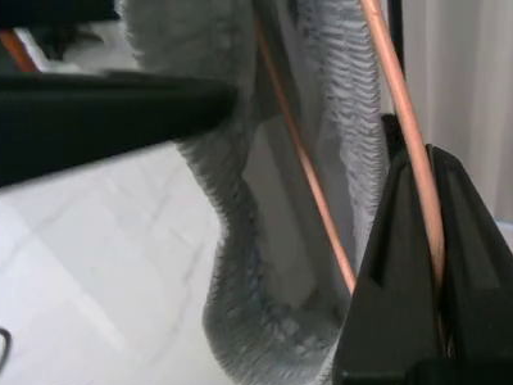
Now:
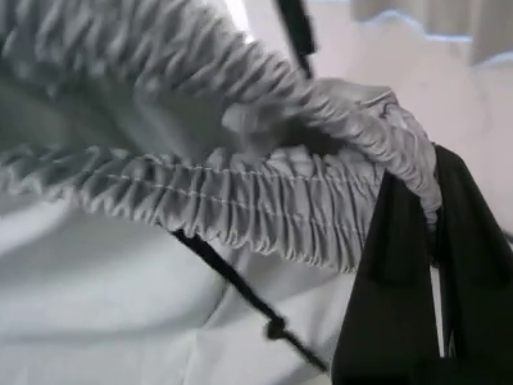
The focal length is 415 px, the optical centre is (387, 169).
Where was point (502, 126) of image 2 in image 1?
out of view
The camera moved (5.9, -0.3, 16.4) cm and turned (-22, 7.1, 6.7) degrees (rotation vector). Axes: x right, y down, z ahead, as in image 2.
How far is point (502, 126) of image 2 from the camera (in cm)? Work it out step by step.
In image 1: out of view, so can't triangulate
Depth by eye ≈ 111.7 cm
